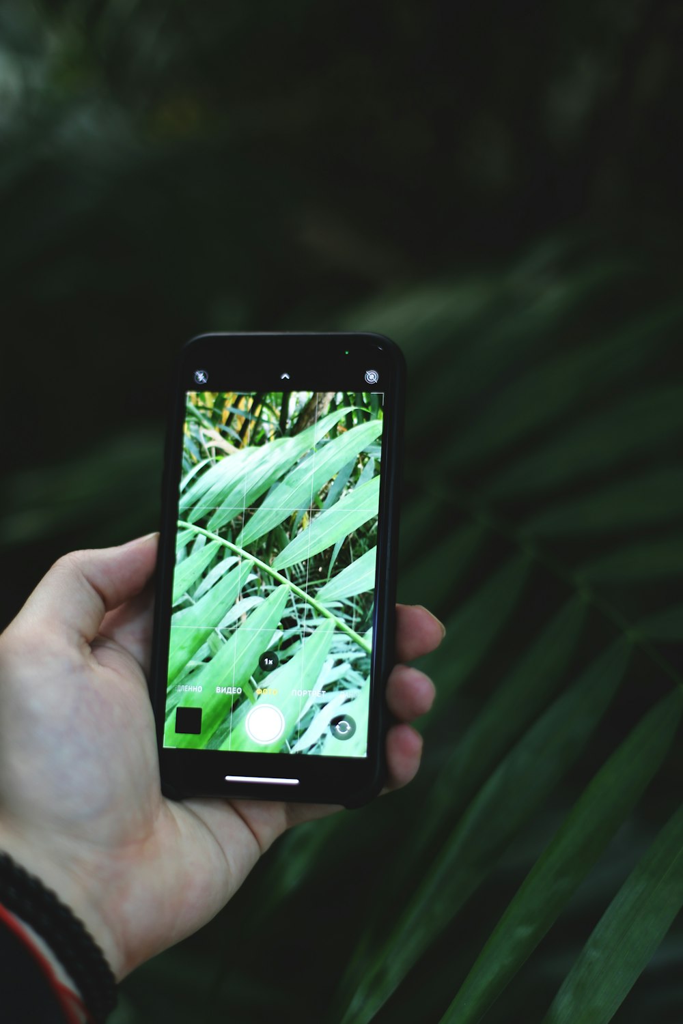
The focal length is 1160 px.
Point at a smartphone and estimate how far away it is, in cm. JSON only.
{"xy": [278, 566], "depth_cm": 36.3}
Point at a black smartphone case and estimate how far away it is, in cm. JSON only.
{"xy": [383, 586], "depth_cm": 36.3}
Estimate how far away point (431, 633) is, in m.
0.37
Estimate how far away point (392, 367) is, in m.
0.38
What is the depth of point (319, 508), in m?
0.37
